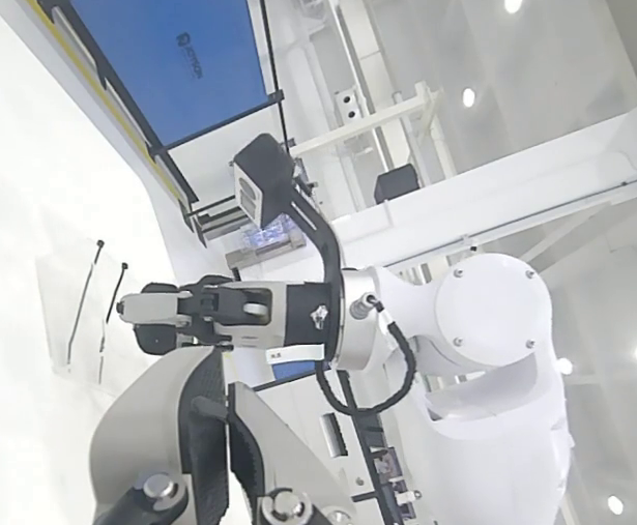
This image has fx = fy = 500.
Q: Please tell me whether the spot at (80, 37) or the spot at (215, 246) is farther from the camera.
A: The spot at (215, 246).
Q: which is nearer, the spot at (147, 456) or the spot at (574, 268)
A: The spot at (147, 456).
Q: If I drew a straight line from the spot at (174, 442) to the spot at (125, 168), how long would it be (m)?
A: Approx. 0.61 m.
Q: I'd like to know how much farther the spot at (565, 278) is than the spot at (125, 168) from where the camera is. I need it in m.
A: Approx. 4.27 m.
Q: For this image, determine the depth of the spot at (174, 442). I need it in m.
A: Approx. 0.09 m.
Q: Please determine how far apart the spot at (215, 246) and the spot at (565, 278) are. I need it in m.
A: Approx. 3.26 m.
